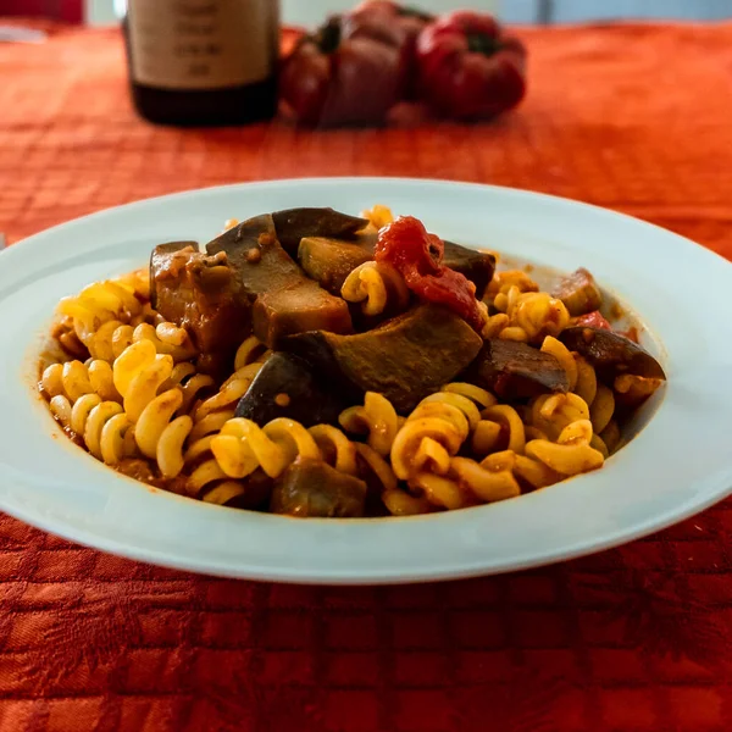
Input: What is the longest measurement of the pasta dish at (342, 372)?
Output: Approx. 6.7 inches
Input: What is the longest measurement of the diced tomato at (427, 269)?
Output: Approx. 1.5 inches
Input: What is the longest measurement of the eggplant chunk at (392, 355)?
Output: Approx. 2.1 inches
Input: Give me the width of the spiral pasta piece at (261, 447), please.
Output: Approx. 0.5 inches
